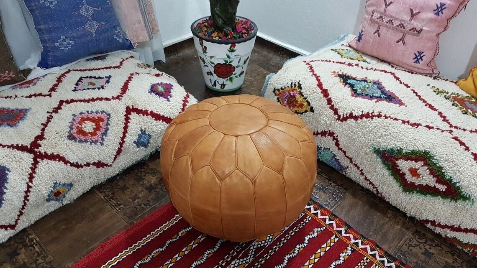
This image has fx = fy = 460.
(1) Distance of the ceramic planter from the lens? (in m) A rough figure will do.
Solution: About 2.3 metres
(2) distance the ceramic planter at x=224, y=59 and the tan leather pouf at x=238, y=166
(in m) A rough figure will do.
Solution: About 1.0 metres
(3) What's the length of the vector from the surface at x=274, y=16 to the surface at x=320, y=219? (in m) A rough figure will do.
Solution: About 1.5 metres
(4) How far away does the surface at x=320, y=219 sit from the point where this was shot? (in m) A rough figure will do.
Solution: About 1.7 metres
